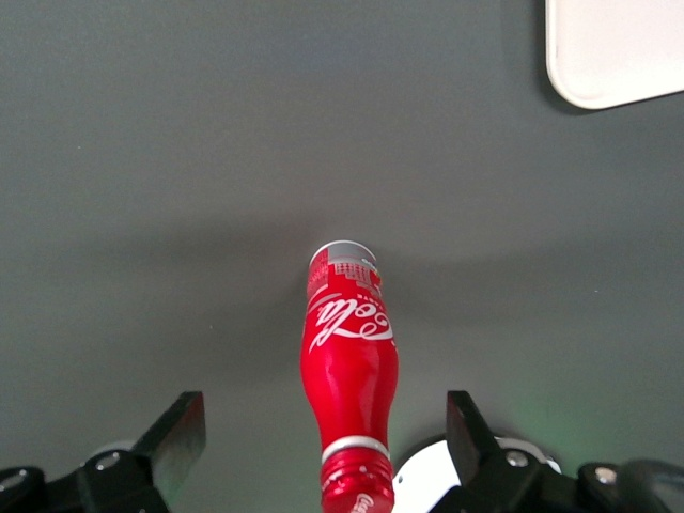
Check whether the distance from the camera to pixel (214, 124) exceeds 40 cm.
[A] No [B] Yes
A
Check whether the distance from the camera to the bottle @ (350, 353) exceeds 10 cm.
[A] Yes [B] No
A
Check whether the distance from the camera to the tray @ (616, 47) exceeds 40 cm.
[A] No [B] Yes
A
